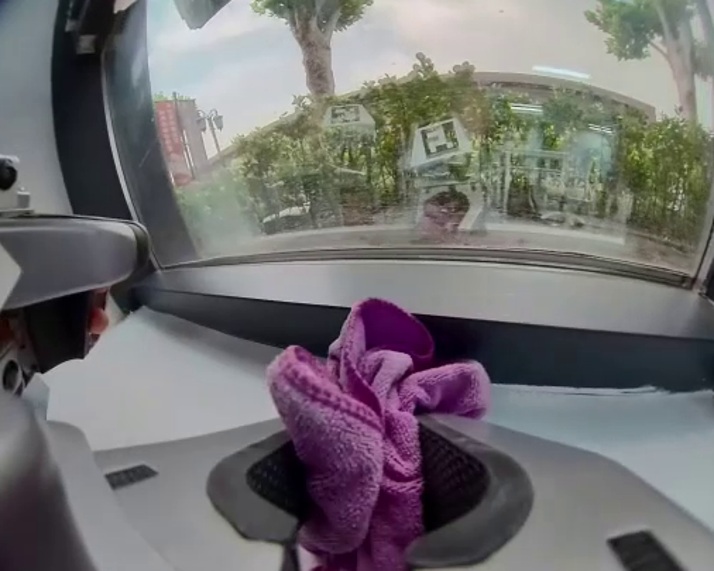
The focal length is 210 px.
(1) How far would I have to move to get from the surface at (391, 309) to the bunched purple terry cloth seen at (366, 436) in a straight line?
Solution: 5.8 cm
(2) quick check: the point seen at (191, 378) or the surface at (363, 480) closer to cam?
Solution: the surface at (363, 480)
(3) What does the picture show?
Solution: A gripper holds a bunched purple cloth in front of a window, with trees and leafy bushes outside.
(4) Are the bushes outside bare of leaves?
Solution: No, they're green and leafy.
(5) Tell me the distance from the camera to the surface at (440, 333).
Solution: 10.5 cm
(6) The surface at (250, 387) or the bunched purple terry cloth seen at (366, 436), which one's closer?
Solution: the bunched purple terry cloth seen at (366, 436)
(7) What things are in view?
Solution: Purple cloth, gripper, window, trees, bushes, red sign, street lamp.
